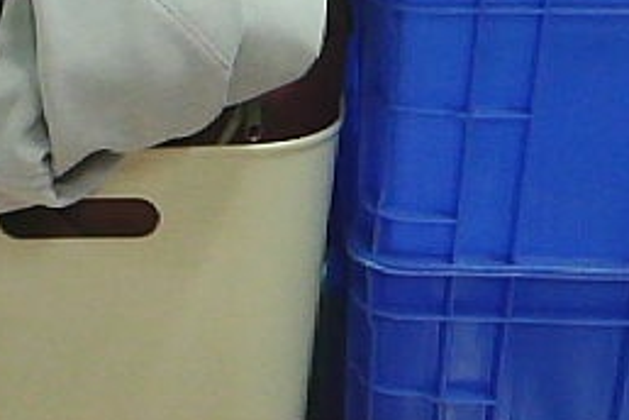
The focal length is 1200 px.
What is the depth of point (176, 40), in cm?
46.3
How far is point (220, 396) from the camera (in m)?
0.623
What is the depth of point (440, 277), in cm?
59.9
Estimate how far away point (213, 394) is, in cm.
62.2
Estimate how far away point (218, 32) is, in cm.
47.1
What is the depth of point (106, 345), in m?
0.608
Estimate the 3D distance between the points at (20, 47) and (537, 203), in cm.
26.8
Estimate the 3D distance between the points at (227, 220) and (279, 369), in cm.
9.4
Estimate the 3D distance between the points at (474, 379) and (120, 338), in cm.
18.7
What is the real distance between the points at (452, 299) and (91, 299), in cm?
18.2
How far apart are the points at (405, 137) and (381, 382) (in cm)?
13.9
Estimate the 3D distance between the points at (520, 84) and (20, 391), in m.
0.291
